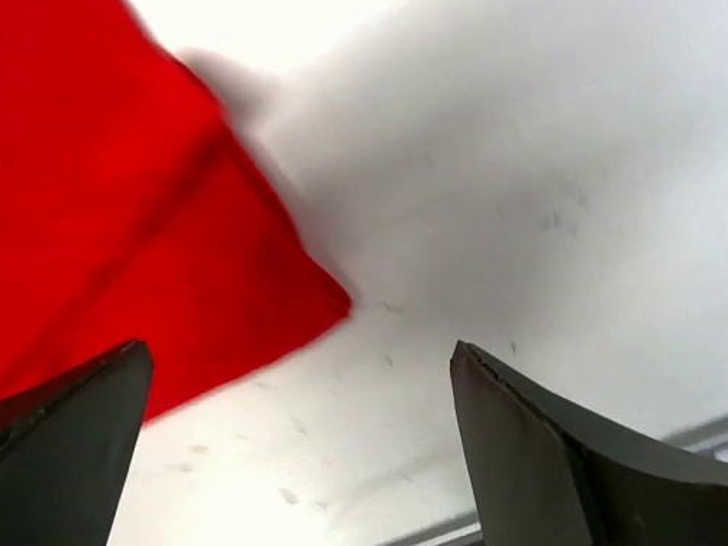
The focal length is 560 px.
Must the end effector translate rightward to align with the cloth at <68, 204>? no
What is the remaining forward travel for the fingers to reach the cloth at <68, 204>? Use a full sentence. Moving straight along its axis, the tool tip reaches the level of the cloth at <68, 204> after 6.8 centimetres.
